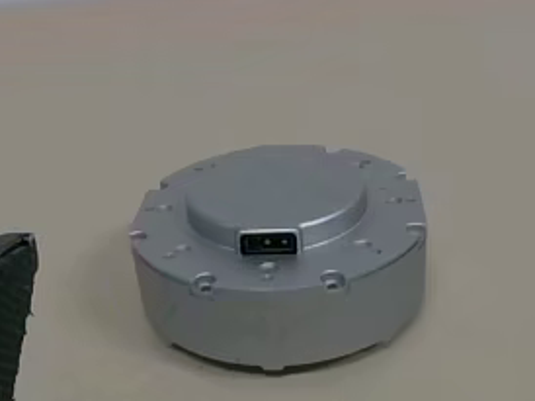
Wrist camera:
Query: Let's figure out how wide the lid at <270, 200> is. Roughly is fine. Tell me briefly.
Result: 3 inches or so.
